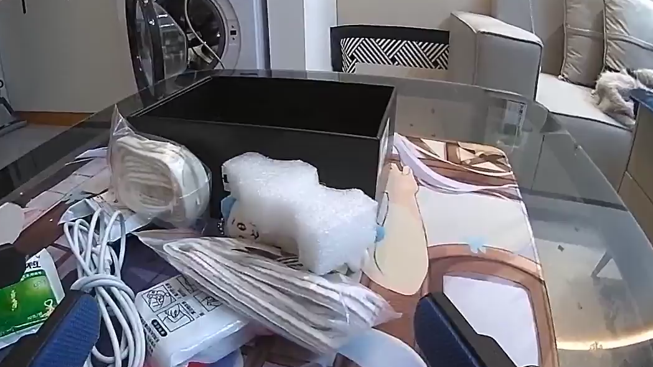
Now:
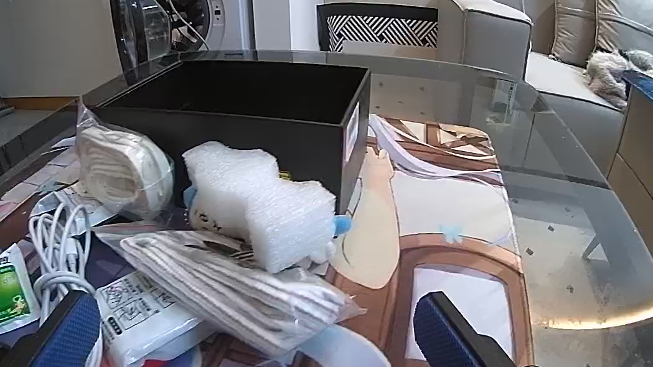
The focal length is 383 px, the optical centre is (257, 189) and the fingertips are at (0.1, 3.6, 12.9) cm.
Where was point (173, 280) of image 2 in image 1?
[220, 283]
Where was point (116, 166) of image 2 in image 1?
[153, 174]
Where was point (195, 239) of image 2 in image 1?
[237, 245]
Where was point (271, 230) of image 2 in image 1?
[321, 232]
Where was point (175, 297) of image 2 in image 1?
[222, 299]
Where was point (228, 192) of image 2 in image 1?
[274, 198]
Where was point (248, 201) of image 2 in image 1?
[296, 206]
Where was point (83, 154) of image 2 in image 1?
[116, 162]
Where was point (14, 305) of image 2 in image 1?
[45, 309]
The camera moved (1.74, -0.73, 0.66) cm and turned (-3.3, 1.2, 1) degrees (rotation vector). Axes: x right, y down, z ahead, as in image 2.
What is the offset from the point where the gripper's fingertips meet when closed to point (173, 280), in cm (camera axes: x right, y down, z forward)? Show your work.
In image 1: (220, 283)
Lens distortion: small
Corrected for the turn = (220, 283) rotated by (3.3, -1.2, -1) degrees = (214, 261)
Parallax in x = 214 - 173 = 41 px
Pixels from centre = 214 - 257 = -43 px
Depth = (focal length * move right - pixels from centre * move ahead) / parallax = (383 * 1.74 - (-43) * 0.66) / 41 = (666.42 - (-28.38)) / 41 = 694.8 / 41 = 16.9 cm
Right of the camera ~ -3.8 cm
Down from the camera ~ 4.2 cm
From the fingertips = (right, down, depth) - fingertips = (-3.8, 4.2, 16.9) - (0.1, 3.6, 12.9) = (-3.9, 0.6, 4.0) cm
Would the fingertips close on that exact spot? no
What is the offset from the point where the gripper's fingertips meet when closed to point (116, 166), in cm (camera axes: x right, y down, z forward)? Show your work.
In image 1: (153, 174)
Lens distortion: too large to triangulate
Estimated depth ~ 23.2 cm
Right of the camera ~ -9.0 cm
Down from the camera ~ -1.5 cm
From the fingertips = (right, down, depth) - fingertips = (-9.0, -1.5, 23.2) - (0.1, 3.6, 12.9) = (-9.1, -5.1, 10.3) cm
Would the fingertips close on that exact spot? no
